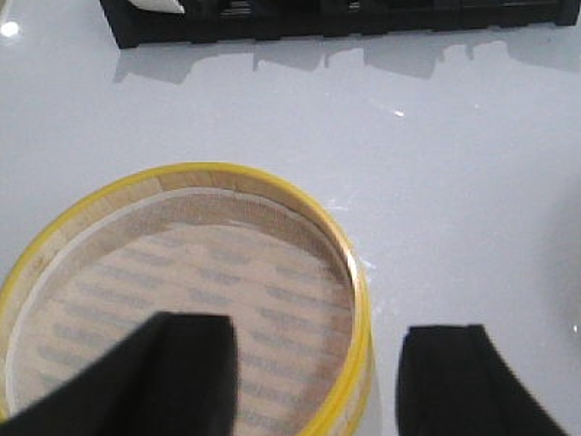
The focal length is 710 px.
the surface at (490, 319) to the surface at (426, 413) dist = 38.4 centimeters.
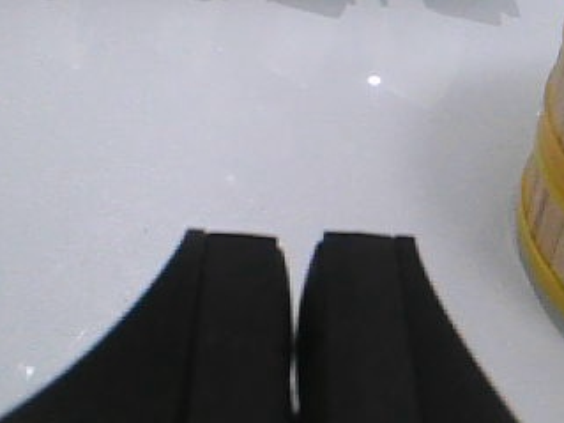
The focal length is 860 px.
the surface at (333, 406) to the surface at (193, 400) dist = 1.3 centimeters.
